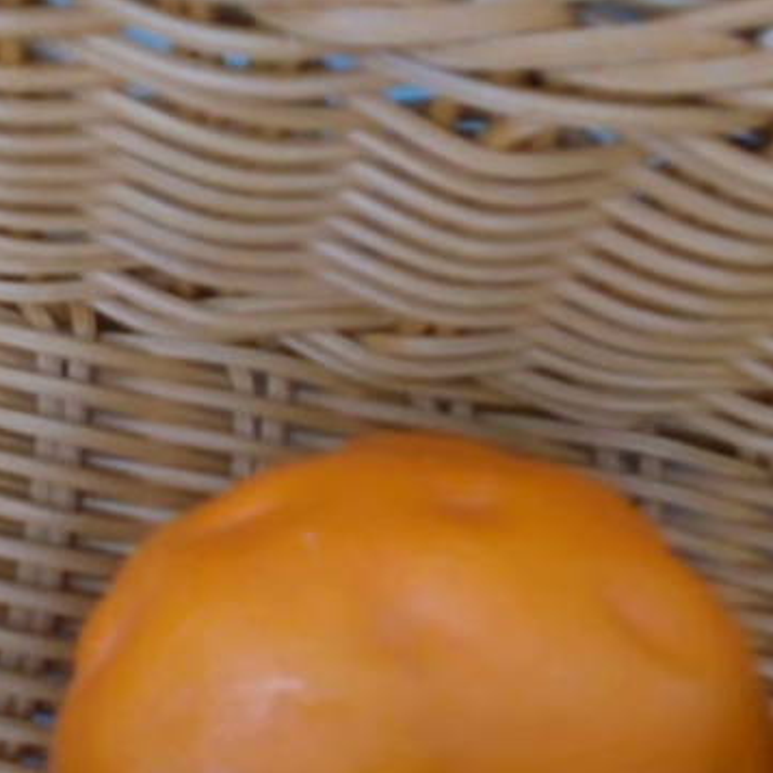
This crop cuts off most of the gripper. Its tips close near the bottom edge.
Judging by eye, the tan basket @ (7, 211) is 14.4 centimeters from the camera.
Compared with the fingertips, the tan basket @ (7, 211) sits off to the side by 3.2 centimeters to the left.
